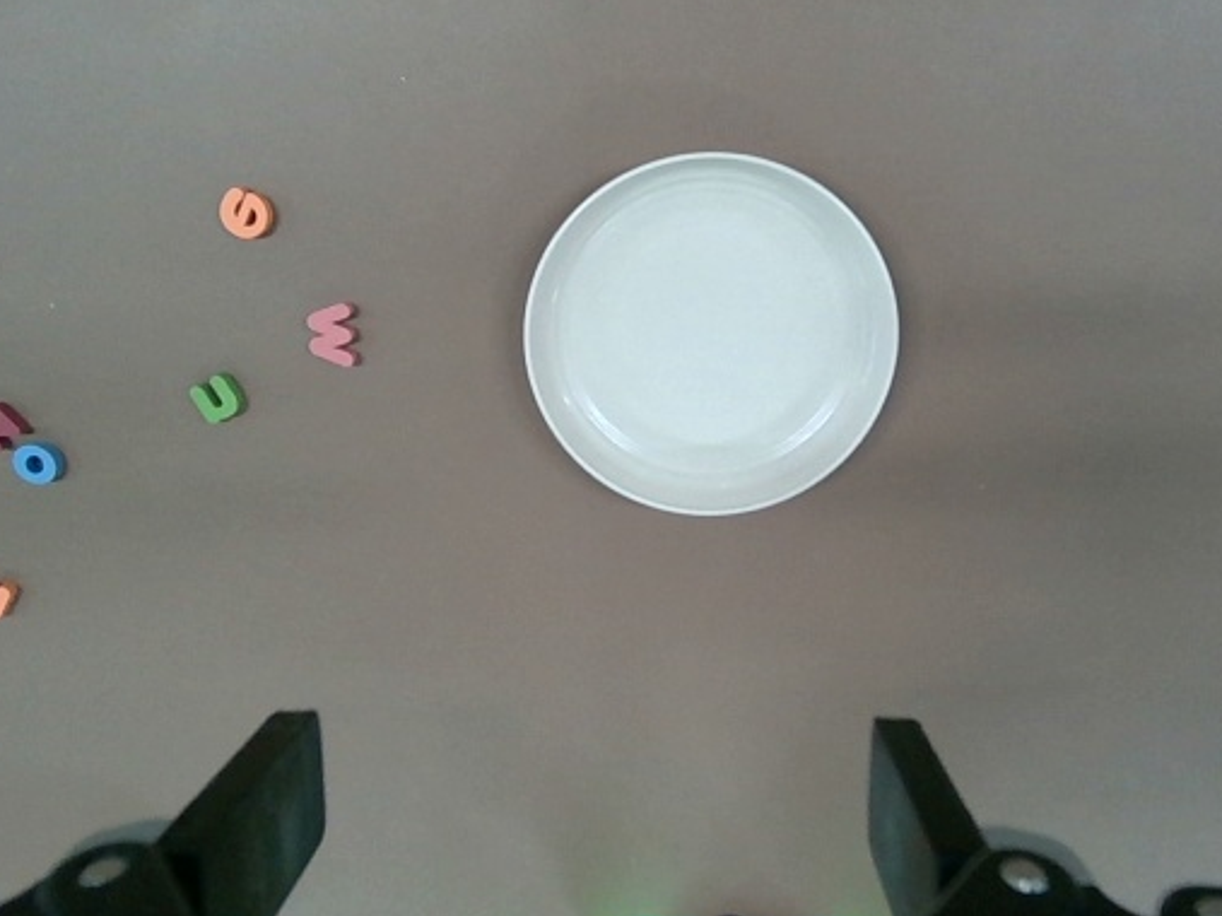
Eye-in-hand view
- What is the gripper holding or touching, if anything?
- Nothing; it is empty
- Give me the depth of the beige plate seen at (712,333).
- 20.3 inches
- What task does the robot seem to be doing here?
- It seems to be getting ready to pick up small colourful letters, perhaps to put them on the plate.
- What's the actual width across the beige plate seen at (712,333)?
- 7.8 inches
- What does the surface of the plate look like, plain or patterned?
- Plain, with a slight shine
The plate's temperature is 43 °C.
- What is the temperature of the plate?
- 43 °C
